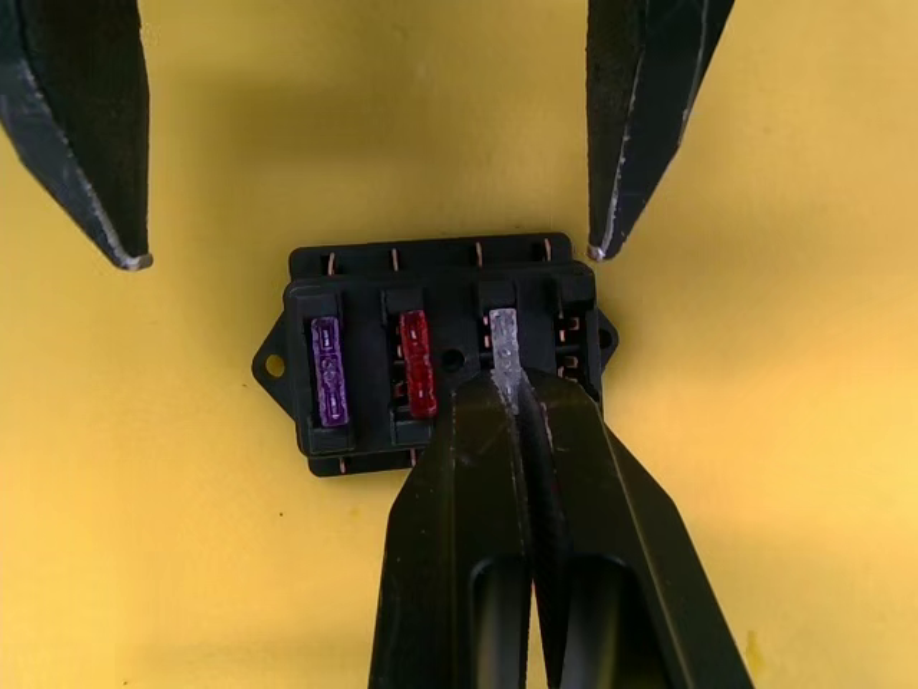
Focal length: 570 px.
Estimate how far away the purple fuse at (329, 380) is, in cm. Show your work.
True size ≈ 2.2 cm
Opposite edges: (324, 317), (334, 426)
Size in the image = √((334 - 324)² + (426 - 317)²) = 109 px
Depth = focal length × true size / size in the image = 570 × 2.2 / 109 = 11.5 cm
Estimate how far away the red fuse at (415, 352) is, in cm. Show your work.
True size ≈ 2.2 cm
Opposite edges: (411, 312), (424, 417)
Size in the image = √((424 - 411)² + (417 - 312)²) = 106 px
Depth = focal length × true size / size in the image = 570 × 2.2 / 106 = 11.8 cm
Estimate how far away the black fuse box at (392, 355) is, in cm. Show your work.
True size ≈ 8.0 cm
Opposite edges: (252, 367), (615, 337)
Size in the image = √((615 - 252)² + (367 - 337)²) = 364 px
Depth = focal length × true size / size in the image = 570 × 8.0 / 364 = 12.5 cm
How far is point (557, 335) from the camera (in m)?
0.121
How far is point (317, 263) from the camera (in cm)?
12.2
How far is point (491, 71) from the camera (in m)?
0.133
